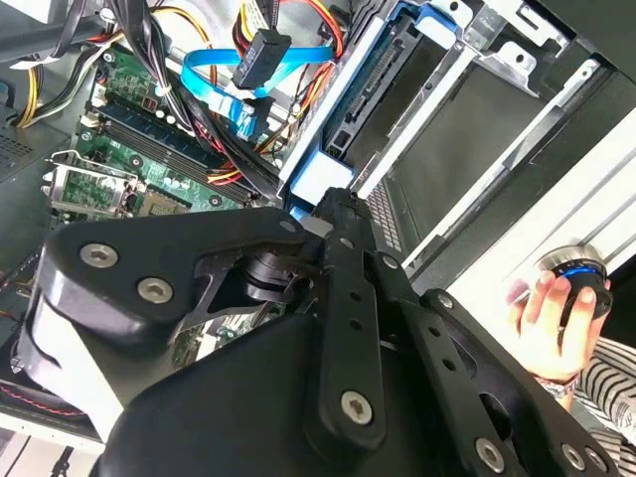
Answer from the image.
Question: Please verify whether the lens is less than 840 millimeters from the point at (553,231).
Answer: yep

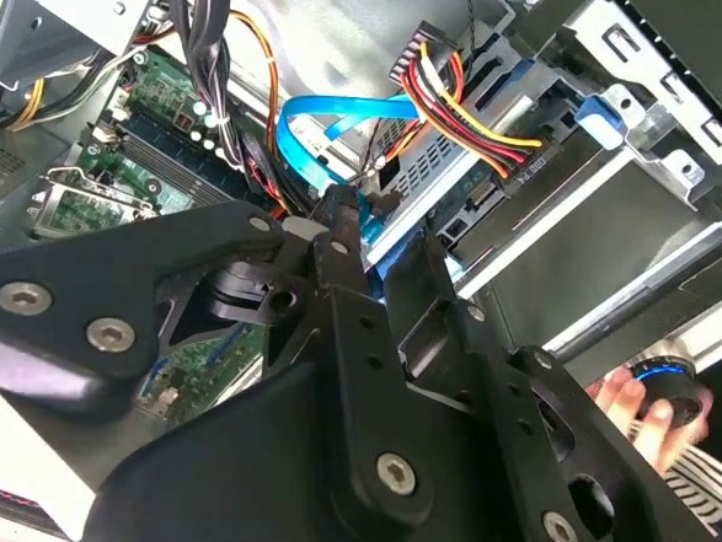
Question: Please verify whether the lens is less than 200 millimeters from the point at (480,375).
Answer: yep

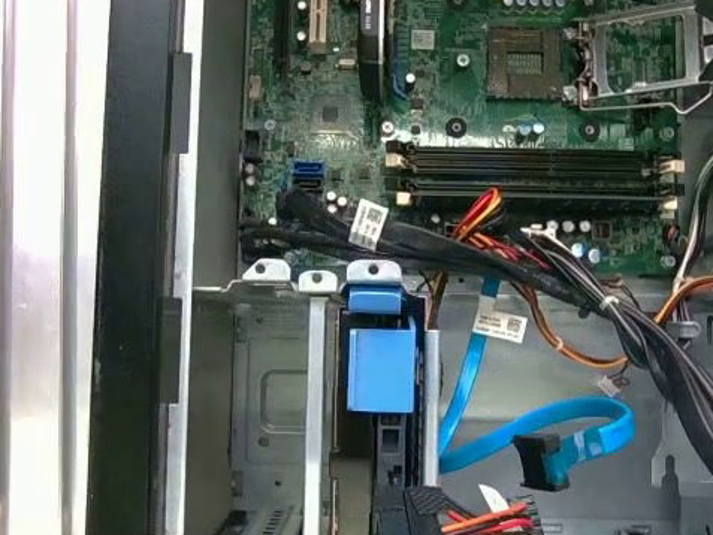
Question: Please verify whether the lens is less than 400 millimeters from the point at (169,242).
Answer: yep

